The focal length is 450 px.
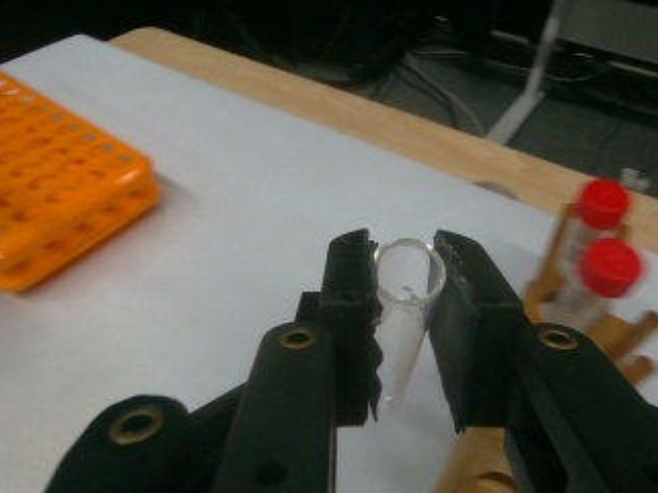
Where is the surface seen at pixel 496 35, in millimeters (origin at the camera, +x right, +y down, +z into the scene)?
(756, -950, 1958)

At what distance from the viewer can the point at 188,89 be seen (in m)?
0.490

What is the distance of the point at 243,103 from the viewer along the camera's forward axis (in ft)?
1.542

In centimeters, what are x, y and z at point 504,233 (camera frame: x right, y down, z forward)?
(13.7, -1.0, 33.9)

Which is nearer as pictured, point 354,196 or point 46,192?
point 46,192

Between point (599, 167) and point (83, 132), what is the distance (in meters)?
1.465

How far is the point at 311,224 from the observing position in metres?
0.351

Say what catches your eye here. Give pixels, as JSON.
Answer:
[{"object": "open glass tube", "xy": [401, 309]}]

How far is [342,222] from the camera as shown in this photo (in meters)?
0.351

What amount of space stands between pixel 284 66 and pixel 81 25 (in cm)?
64.3

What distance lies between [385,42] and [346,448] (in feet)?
5.658

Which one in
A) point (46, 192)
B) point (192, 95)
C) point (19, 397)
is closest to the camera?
point (19, 397)

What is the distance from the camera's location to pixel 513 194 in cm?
39.9

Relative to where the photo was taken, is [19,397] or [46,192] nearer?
[19,397]

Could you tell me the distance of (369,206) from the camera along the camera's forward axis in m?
0.363

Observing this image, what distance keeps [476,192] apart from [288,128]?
0.622ft

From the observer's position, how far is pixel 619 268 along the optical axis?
0.491ft

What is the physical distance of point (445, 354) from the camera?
0.086 metres
